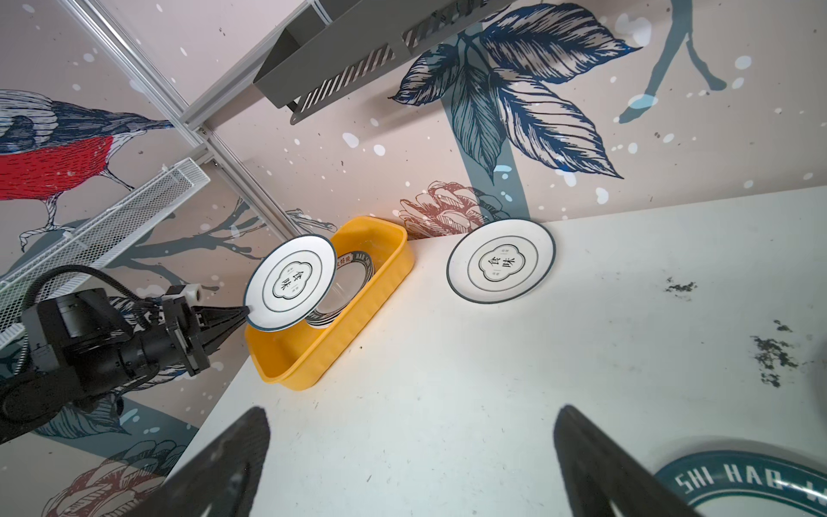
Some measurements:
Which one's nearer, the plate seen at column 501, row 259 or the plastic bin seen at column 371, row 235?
plate
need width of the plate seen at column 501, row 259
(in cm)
18.0
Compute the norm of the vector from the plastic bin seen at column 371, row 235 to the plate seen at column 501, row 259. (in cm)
31.6
